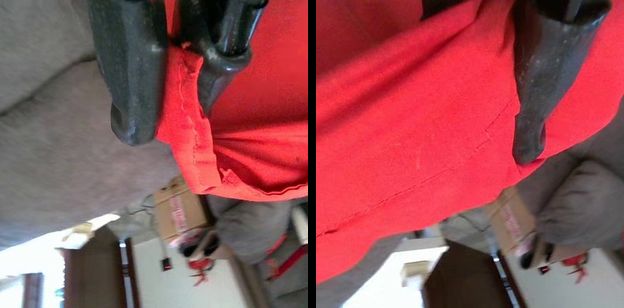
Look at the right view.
**Question:** Pixel (x=517, y=176) — depth? Measure in cm.
**Answer:** roughly 10 cm

**Question:** How much distance separates the camera from the red cloth at (x=389, y=141)? Measure in cm.
**Answer:** roughly 6 cm

**Question:** Is pixel (x=535, y=205) in front of pixel (x=531, y=138), as seen from the camera? Yes or no?
**Answer:** no

**Question:** closest to cam between pixel (x=522, y=253) and pixel (x=358, y=214)?
**Answer:** pixel (x=358, y=214)

**Question:** What's the depth to pixel (x=416, y=269)? Measure in cm.
**Answer:** roughly 99 cm

**Question:** distance from the red cloth at (x=389, y=141) to pixel (x=358, y=214)? Measure in cm.
**Answer:** roughly 3 cm

**Question:** How far from pixel (x=610, y=240) is pixel (x=535, y=205)? Measure in cm.
**Answer:** roughly 34 cm

**Question:** Camera distance of pixel (x=610, y=240)? Measure in cm.
**Answer:** roughly 92 cm

